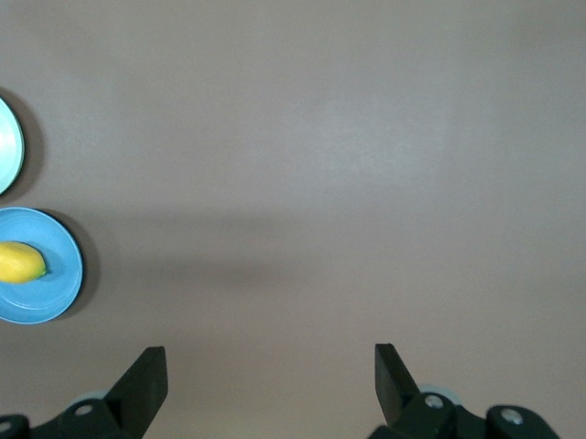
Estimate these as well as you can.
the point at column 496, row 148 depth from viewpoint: 55.6 cm.
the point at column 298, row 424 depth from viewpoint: 62.4 cm.
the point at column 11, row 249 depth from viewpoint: 55.4 cm.
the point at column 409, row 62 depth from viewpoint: 54.3 cm.
